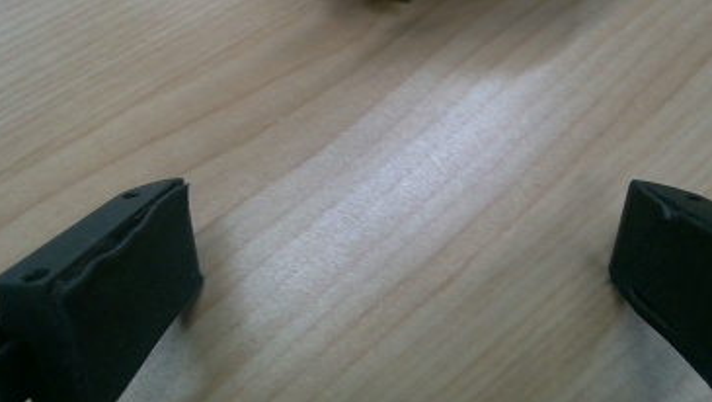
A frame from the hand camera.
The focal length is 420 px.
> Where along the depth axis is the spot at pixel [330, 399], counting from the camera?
0.087 m
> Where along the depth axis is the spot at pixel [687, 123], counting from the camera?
0.108 m
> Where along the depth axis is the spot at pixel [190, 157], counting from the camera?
0.108 m
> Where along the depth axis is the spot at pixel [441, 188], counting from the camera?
0.103 m
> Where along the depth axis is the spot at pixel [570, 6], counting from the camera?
0.124 m
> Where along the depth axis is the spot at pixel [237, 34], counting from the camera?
0.122 m
